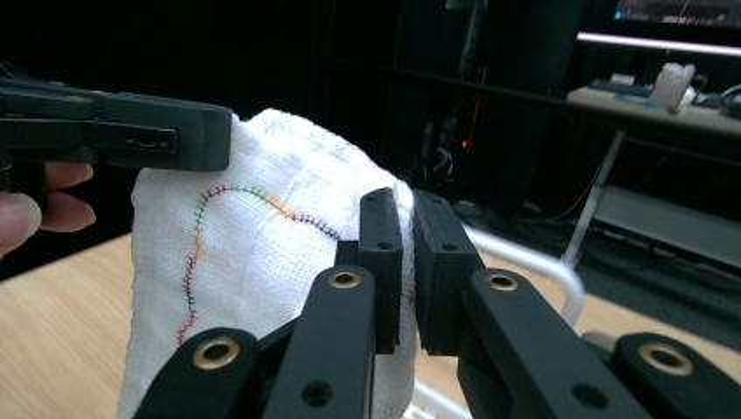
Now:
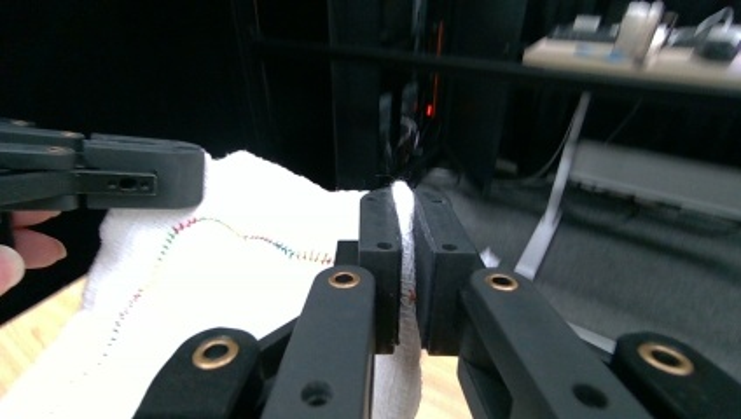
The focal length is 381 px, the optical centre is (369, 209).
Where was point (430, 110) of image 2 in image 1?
[465, 145]
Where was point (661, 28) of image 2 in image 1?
[690, 89]
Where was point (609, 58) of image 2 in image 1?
[644, 105]
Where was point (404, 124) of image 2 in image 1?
[441, 153]
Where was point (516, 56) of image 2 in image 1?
[555, 100]
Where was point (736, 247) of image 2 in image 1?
out of view
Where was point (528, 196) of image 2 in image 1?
[551, 234]
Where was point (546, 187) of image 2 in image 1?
[569, 227]
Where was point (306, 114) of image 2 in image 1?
[358, 128]
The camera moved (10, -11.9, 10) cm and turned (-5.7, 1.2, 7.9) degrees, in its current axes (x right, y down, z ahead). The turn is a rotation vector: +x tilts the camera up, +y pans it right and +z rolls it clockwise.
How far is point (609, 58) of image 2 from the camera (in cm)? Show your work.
In image 1: (644, 105)
Lens distortion: small
With the camera's turn undone = (644, 105) rotated by (5.7, -1.2, -7.9) degrees = (622, 27)
Shift in y = 27 - 58 = -31 px
Pixels from centre = 27 - 209 = -182 px
Depth = (focal length * move down - pixels from centre * move ahead) / shift = (381 * (-11.9) - (-182) * 10) / (-31) = (-4533.9 - (-1820)) / (-31) = -2713.9 / (-31) = 87.5 cm
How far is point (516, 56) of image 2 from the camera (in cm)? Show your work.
In image 1: (555, 100)
Lens distortion: small
With the camera's turn undone = (555, 100) rotated by (5.7, -1.2, -7.9) degrees = (532, 34)
Shift in y = 34 - 56 = -22 px
Pixels from centre = 34 - 209 = -175 px
Depth = (focal length * move down - pixels from centre * move ahead) / shift = (381 * (-11.9) - (-175) * 10) / (-22) = (-4533.9 - (-1750)) / (-22) = -2783.9 / (-22) = 126.5 cm
